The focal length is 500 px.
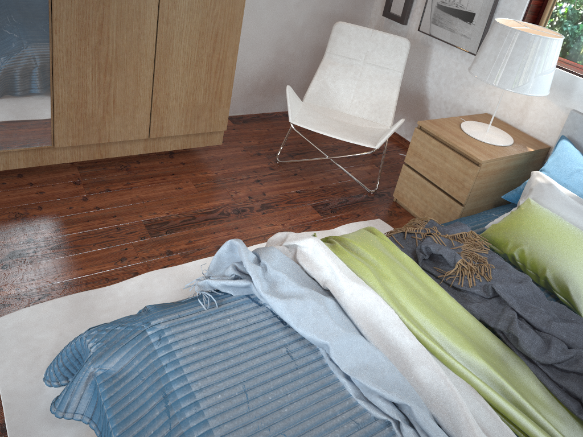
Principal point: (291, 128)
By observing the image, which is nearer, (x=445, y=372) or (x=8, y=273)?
(x=445, y=372)

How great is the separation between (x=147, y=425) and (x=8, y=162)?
4.88 ft

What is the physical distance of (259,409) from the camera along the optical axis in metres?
1.25

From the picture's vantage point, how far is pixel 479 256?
75.3 inches

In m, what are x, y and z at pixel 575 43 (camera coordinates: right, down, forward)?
(1.54, -0.46, 2.69)

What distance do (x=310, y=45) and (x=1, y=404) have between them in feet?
9.00

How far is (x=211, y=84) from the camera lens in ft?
8.46

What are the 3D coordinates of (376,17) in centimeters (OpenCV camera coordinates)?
(64, -83, 372)

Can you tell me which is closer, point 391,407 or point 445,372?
point 391,407

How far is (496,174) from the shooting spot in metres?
2.48

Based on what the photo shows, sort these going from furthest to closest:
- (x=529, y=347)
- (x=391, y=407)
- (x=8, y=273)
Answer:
(x=8, y=273) > (x=529, y=347) > (x=391, y=407)

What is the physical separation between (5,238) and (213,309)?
107cm

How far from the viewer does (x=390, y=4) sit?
3.55 meters

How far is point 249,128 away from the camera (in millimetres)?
3359

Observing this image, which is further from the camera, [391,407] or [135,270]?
[135,270]

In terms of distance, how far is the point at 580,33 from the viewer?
266 cm

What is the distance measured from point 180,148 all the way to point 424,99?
1.70 meters

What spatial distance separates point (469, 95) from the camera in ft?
10.2

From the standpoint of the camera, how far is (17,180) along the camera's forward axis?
7.83ft

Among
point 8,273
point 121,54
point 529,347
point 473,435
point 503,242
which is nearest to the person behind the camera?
point 473,435

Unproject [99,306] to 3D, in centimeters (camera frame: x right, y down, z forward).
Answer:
(-69, 64, 179)

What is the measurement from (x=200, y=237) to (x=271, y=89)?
155 centimetres

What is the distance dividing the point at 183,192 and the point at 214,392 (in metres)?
1.37
